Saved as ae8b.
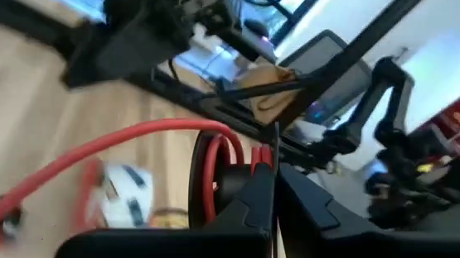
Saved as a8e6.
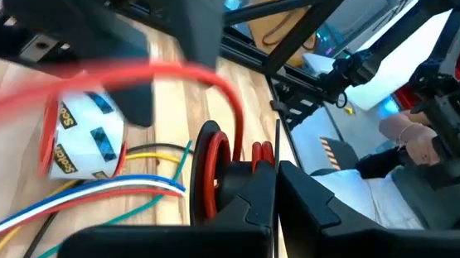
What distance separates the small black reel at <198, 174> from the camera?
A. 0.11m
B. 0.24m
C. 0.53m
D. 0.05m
A
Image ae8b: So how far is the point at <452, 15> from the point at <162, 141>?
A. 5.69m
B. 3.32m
B
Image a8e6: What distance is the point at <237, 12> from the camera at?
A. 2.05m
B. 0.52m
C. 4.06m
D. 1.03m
B
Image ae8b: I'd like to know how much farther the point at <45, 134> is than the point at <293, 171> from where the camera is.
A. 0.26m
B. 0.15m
A
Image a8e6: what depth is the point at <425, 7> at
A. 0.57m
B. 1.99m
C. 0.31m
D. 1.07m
A
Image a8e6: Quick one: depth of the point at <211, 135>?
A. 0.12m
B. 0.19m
A
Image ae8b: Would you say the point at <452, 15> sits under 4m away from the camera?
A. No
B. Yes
B
